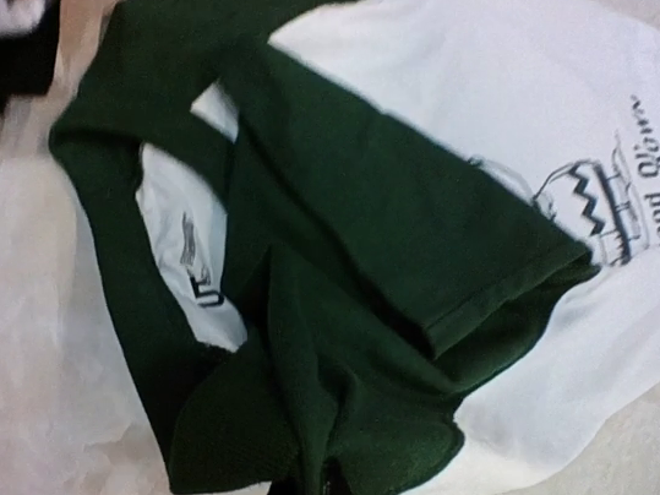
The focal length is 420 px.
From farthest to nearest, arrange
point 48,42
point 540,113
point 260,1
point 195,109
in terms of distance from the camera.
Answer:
point 540,113
point 260,1
point 195,109
point 48,42

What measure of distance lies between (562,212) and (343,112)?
0.515ft

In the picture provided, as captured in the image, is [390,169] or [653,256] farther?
[653,256]

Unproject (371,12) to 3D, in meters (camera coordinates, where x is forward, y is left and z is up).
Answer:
(0.242, -0.029, 0.152)

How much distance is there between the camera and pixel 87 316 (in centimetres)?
15.7

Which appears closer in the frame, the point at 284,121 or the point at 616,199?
the point at 284,121

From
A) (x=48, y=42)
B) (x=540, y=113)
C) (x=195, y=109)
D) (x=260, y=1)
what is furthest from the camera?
(x=540, y=113)

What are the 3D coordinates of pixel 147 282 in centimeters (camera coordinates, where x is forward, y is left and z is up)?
(16.4, 7.7, -1.5)

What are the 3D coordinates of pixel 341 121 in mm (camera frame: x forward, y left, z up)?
(193, -6, 60)

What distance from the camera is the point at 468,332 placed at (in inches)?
6.70

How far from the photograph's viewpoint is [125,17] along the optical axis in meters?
0.188

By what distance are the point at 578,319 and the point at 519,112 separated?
0.140 metres

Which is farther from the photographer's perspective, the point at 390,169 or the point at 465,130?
the point at 465,130

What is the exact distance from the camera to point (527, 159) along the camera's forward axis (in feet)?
0.799

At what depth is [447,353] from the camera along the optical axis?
17.7 cm

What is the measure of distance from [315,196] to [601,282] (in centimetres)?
20.1

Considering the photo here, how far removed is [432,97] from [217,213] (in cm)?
14.5

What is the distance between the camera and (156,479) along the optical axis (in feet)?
0.483

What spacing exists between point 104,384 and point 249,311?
0.234ft

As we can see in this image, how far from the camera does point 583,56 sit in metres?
0.305

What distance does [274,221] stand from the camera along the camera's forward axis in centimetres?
18.1

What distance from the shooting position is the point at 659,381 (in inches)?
9.34

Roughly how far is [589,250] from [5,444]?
297 millimetres
